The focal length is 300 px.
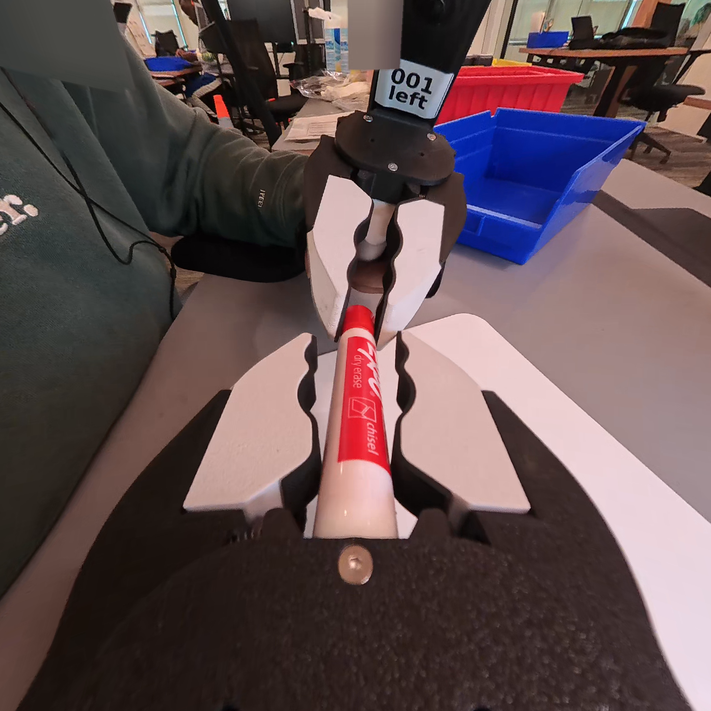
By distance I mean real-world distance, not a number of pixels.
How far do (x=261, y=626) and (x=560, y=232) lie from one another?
0.513 metres

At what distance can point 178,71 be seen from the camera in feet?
10.166

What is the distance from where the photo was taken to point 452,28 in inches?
5.32

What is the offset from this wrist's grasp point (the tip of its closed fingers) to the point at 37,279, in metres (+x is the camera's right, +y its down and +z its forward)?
(-0.185, -0.036, 0.029)

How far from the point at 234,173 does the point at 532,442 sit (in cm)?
37.8

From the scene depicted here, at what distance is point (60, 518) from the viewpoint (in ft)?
0.570

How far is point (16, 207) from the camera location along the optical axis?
168mm

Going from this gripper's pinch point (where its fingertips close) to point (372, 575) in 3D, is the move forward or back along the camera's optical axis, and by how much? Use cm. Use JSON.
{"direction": "back", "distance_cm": 9.6}

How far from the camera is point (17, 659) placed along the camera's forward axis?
134 millimetres

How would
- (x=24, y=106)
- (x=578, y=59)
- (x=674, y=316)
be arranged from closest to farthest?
(x=24, y=106) < (x=674, y=316) < (x=578, y=59)

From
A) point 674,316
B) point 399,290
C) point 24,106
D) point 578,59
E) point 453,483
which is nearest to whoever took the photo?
point 453,483

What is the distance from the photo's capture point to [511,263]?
1.173ft

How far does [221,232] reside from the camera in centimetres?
36.7

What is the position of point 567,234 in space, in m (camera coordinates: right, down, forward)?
(0.286, -0.163, 0.403)

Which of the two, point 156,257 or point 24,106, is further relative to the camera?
point 156,257

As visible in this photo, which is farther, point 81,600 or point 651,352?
point 651,352

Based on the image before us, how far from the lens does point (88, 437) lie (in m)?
0.193

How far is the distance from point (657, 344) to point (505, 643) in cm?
33.0

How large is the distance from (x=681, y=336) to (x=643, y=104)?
414.7cm

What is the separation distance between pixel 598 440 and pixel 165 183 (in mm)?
462

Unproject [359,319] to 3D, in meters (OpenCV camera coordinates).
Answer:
(0.002, -0.017, 0.142)

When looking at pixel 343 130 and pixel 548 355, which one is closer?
pixel 343 130

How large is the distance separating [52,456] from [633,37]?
3845mm

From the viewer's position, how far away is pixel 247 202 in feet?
1.079

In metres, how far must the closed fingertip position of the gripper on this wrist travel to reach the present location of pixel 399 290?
0.031

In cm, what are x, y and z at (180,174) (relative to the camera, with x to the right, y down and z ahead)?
(-19.1, -19.8, 32.6)

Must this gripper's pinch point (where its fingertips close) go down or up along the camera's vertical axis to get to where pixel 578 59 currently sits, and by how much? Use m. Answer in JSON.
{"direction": "up", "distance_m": 2.244}
